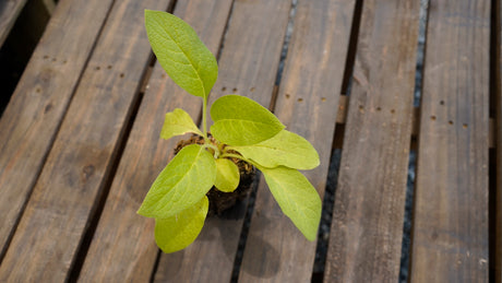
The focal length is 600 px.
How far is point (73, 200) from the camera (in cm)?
47.1
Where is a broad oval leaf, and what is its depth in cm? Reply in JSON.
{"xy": [181, 52], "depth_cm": 38.1}
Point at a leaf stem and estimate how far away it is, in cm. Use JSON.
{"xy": [204, 119], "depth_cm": 41.1}
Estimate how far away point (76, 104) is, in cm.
51.5
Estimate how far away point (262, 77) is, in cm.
52.9
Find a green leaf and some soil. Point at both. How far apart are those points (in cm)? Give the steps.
Green leaf: at (282, 152), depth ≈ 40.9 cm
Soil: at (219, 196), depth ≈ 43.0 cm
Offset in the image plane ≈ 5.4 cm
Depth offset = 43.0 - 40.9 = 2.1 cm
Total distance = √(offset in the image plane² + depth offset²) = √(5.4² + 2.1²) = 5.8 cm
